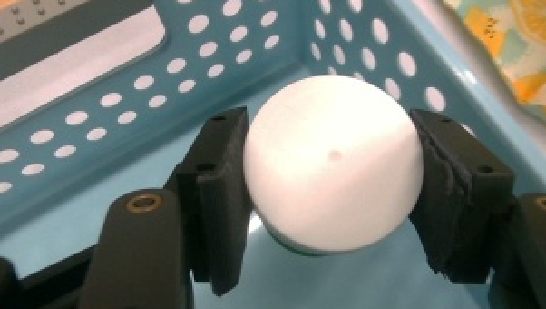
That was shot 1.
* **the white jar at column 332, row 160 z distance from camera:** 3 in
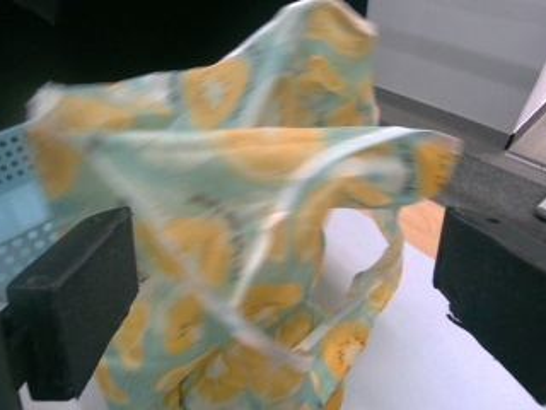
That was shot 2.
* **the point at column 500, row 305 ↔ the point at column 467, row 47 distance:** 68 in
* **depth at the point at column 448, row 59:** 62 in
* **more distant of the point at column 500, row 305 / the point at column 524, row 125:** The point at column 524, row 125
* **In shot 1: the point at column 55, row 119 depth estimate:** 6 in
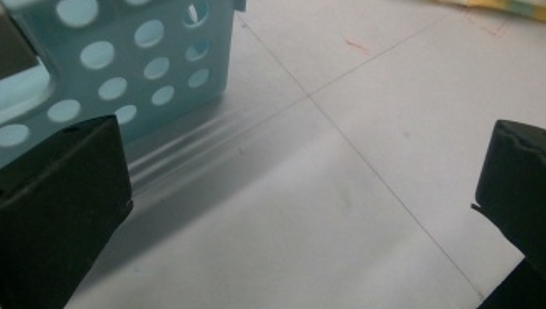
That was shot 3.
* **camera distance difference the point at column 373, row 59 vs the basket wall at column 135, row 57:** 3 in
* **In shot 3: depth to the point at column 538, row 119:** 7 in
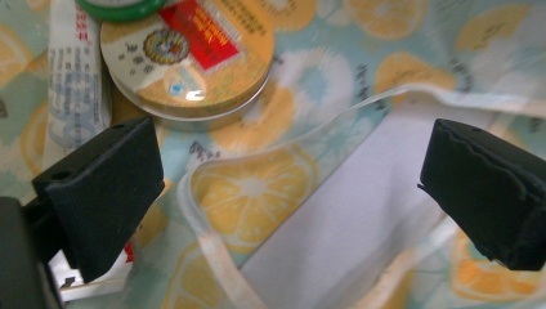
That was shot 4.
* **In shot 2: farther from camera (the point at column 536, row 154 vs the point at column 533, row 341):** The point at column 536, row 154
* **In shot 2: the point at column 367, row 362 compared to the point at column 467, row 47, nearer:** The point at column 367, row 362
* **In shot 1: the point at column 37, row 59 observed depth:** 5 in
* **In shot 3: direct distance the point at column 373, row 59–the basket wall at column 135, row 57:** 5 in
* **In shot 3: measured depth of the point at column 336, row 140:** 6 in
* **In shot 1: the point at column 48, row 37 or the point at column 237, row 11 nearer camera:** The point at column 48, row 37
